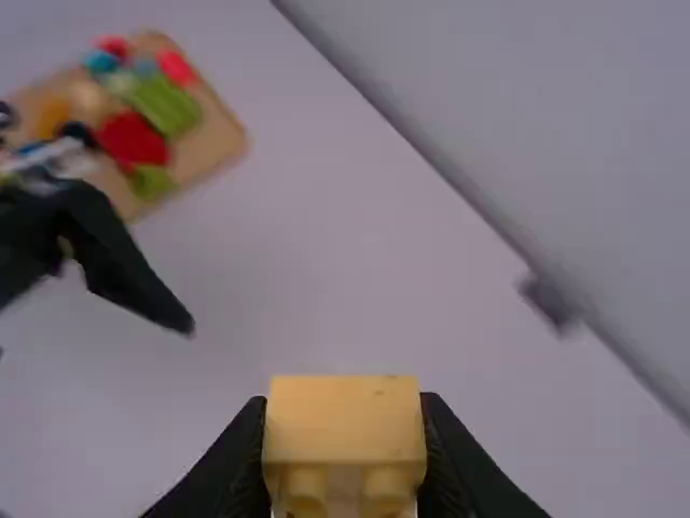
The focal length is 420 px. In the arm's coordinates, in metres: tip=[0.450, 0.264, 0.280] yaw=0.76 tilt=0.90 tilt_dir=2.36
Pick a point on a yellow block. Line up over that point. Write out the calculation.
Yellow block: at (345, 422)
Spot straight below the gripper: (349, 419)
Error right in the picture ≈ 0.000 m
Error up in the picture ≈ -0.001 m
Picture right, in the arm's axes = (cos(yaw), sin(yaw)) = (cos(0.76), sin(0.76)) = (0.725, 0.689)
Picture up, in the arm's axes = (-sin(yaw), cos(yaw)) = (-0.689, 0.725)
Move = error right × picture right + error up × picture up = 0.000 × (0.725, 0.689) + (-0.001) × (-0.689, 0.725) = (0.001, -0.001) m
New position = tip + move = (0.450, 0.264) + (0.001, -0.001) = (0.451, 0.263) m
Length of the move = √(0.001² + (-0.001)²) = 0.001 m
Lined up to begin with (within 0.02 m)? 0.001 < 0.02, so yes
